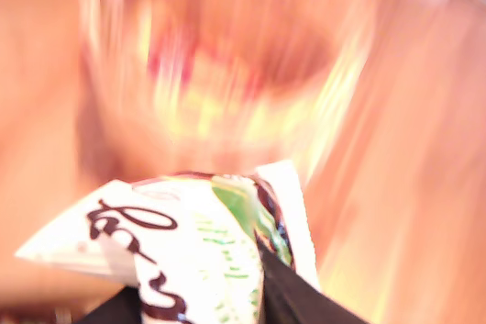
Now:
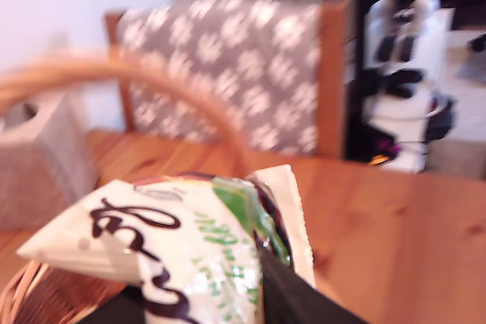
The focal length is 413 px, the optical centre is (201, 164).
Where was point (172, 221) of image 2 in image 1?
moved
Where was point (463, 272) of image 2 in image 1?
[401, 74]
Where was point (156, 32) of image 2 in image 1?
out of view
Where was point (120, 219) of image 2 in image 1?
moved
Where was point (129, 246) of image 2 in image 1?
moved
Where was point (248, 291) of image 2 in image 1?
moved
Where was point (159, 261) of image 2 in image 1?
moved
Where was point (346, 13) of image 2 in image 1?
out of view
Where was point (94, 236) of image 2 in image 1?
moved
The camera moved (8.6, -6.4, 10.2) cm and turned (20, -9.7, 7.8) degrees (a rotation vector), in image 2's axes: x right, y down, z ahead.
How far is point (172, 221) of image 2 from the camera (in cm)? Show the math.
Same point in image 1: it moved, so can't triangulate
Depth by eye ≈ 11.9 cm
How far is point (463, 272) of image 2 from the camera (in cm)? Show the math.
Same point in image 1: (401, 74)
Lens distortion: small
With the camera's turn undone = (401, 74) rotated by (-20, 9.7, -7.8) degrees = (483, 185)
Shift in y = 185 − 272 = -87 px
Pixels from centre = 185 − 164 = 21 px
Depth = (focal length × move down − pixels from centre × move ahead) ÷ shift = (413 × (-6.4) − 21 × 10.2) ÷ (-87) = (-2643.2 − 214.2) ÷ (-87) = -2857.4 ÷ (-87) = 32.8 cm
